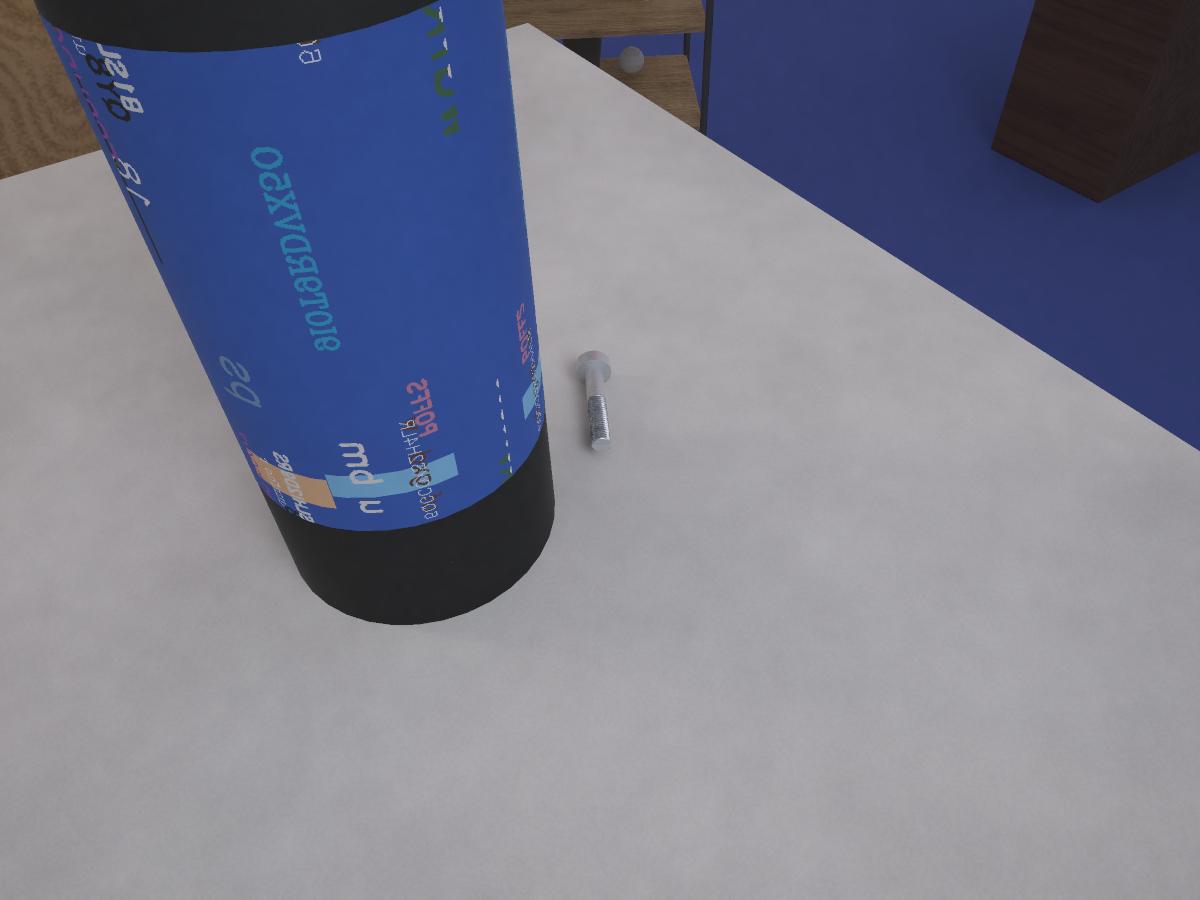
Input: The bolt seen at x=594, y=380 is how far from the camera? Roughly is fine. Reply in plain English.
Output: It's 11 in away.
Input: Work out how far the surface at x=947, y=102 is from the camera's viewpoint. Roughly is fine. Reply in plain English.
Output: Maybe 84 in.
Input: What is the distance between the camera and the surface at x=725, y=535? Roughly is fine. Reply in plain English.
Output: Close to 10 in.
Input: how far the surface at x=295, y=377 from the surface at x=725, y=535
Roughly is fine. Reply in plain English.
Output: It's about 5 in.
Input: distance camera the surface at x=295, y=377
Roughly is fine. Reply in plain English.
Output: Around 7 in.
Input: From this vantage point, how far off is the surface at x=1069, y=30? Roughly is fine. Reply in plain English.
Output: The depth is 68 in.
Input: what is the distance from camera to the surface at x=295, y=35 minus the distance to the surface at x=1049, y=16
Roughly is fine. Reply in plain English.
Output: Looks like -64 in.
